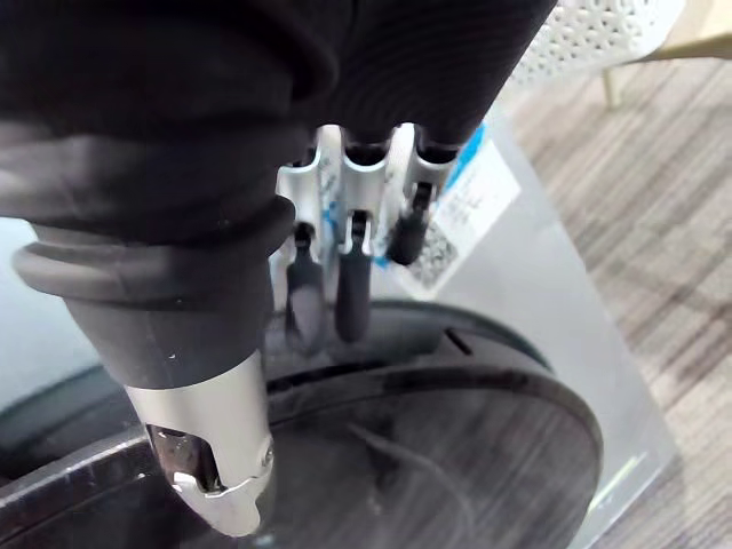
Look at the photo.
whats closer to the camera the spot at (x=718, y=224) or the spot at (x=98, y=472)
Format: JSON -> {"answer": "spot at (x=98, y=472)"}
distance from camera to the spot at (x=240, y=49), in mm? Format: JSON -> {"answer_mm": 43}
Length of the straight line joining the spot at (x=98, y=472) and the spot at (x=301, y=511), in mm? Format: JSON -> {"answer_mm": 86}
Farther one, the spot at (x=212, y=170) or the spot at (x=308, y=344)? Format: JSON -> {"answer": "spot at (x=308, y=344)"}
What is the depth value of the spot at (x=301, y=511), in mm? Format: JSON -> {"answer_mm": 153}
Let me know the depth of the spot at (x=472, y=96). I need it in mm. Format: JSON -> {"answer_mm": 73}
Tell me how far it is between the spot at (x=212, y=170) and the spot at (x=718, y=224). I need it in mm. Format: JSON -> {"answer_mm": 892}
